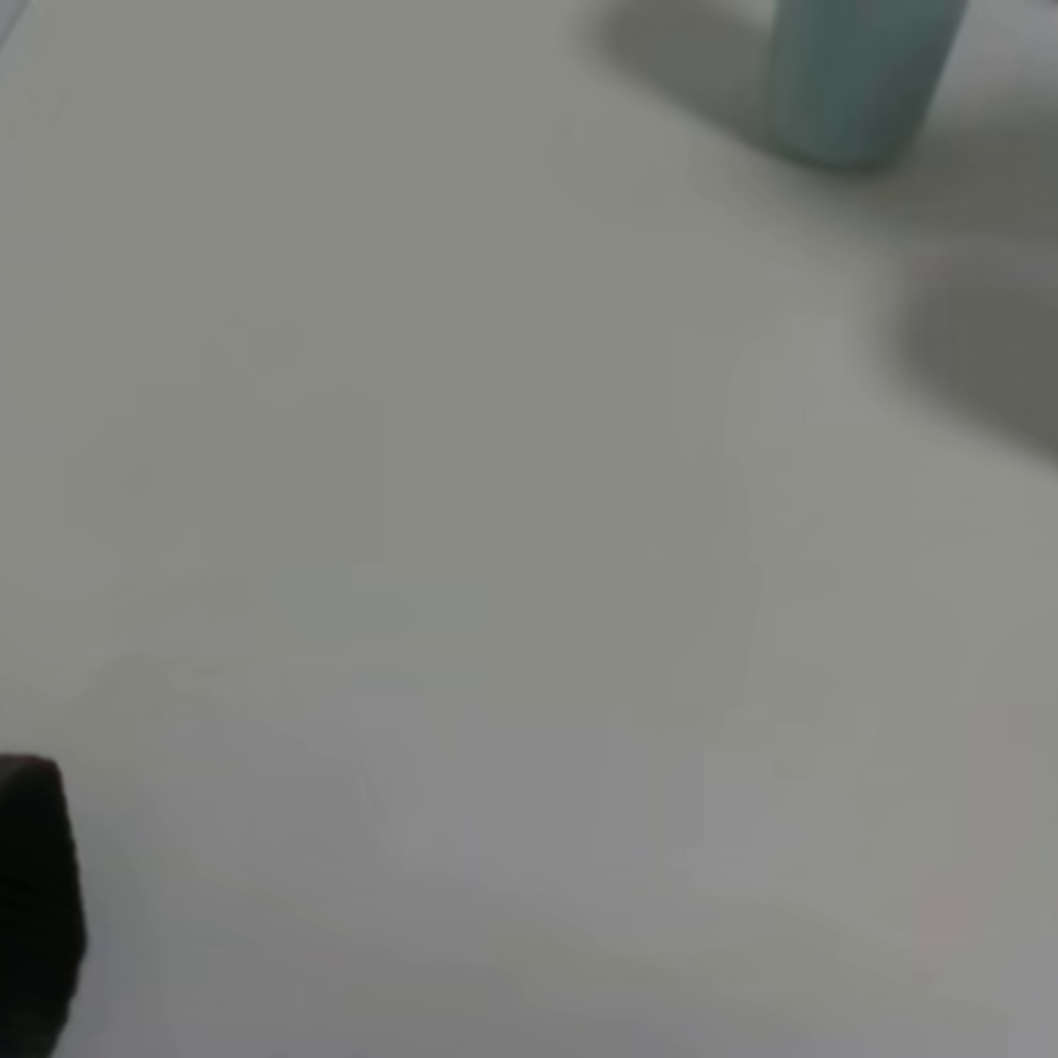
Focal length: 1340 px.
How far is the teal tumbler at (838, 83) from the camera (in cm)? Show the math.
True span ~ 5.4 cm
Endpoints: (768, 83), (935, 83)
Apparent span = 935 - 768 = 167 px
Depth = focal length * true span / apparent span = 1340 * 5.4 / 167 = 43.3 cm
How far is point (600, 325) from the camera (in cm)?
42.5
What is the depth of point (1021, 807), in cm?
32.1
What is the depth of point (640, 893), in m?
0.306
